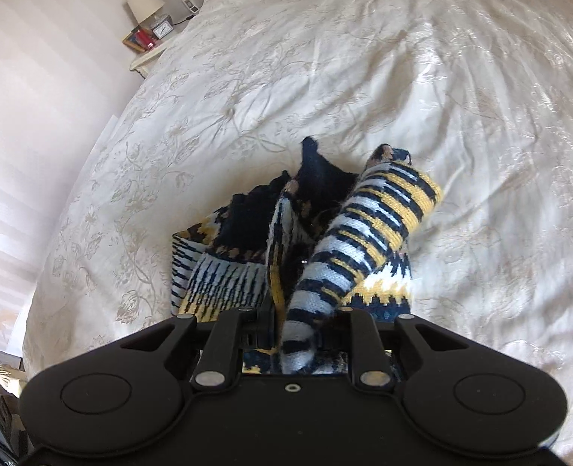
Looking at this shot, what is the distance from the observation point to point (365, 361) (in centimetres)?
6.3

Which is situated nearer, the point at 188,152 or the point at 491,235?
the point at 491,235

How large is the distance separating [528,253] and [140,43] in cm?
178.8

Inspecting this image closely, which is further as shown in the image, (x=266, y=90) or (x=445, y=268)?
(x=266, y=90)

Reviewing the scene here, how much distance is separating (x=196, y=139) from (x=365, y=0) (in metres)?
0.495

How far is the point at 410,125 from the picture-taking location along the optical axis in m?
0.281

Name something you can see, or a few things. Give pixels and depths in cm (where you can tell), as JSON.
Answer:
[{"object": "nightstand", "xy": [144, 61], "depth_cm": 120.2}, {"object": "striped sleeve", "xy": [370, 234]}, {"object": "sweater", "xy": [223, 279]}]

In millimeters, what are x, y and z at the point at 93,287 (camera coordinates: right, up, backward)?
(-336, -93, -395)

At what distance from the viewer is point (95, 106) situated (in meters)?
1.116

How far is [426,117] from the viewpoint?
0.277 metres

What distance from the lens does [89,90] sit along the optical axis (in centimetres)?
105.9

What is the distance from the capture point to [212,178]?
377 millimetres

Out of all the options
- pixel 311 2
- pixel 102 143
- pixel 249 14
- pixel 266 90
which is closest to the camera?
pixel 266 90

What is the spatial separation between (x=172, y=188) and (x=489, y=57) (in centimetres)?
53.6

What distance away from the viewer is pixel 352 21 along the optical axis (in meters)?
0.427

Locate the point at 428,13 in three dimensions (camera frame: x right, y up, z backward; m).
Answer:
(0.273, 0.433, -0.366)

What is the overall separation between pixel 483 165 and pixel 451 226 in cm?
8.0

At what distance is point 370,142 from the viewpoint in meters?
0.294
